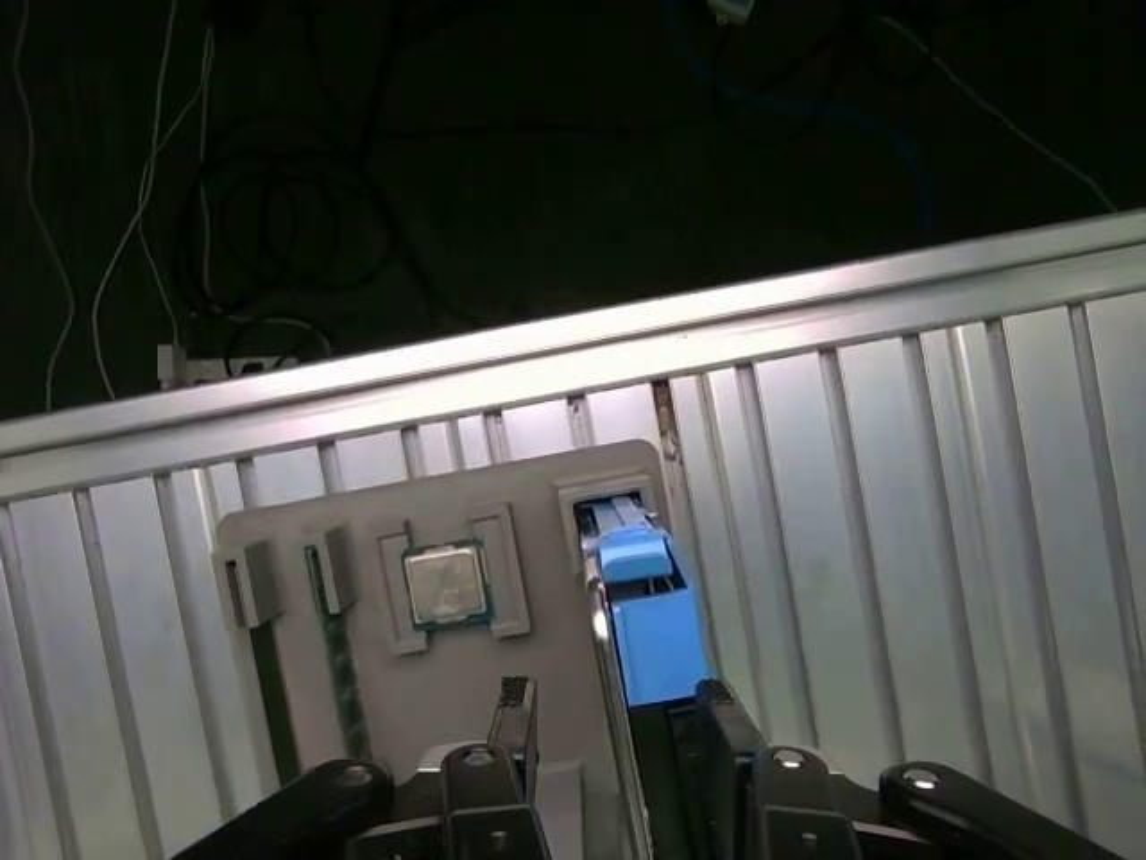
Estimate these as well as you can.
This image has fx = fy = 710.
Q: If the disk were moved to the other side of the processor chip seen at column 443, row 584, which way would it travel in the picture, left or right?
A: left
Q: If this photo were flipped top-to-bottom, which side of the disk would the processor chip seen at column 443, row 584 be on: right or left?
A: left
